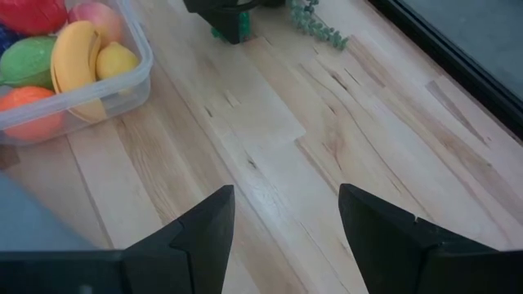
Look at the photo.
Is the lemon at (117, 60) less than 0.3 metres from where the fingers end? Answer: Yes.
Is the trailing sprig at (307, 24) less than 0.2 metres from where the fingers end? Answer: No.
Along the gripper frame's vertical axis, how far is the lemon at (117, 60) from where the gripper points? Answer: Up 0.046 metres.
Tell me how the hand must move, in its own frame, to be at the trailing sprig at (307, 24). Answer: Right 0.050 metres; up 0.087 metres; forward 0.298 metres.
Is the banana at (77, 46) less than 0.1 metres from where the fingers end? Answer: No.
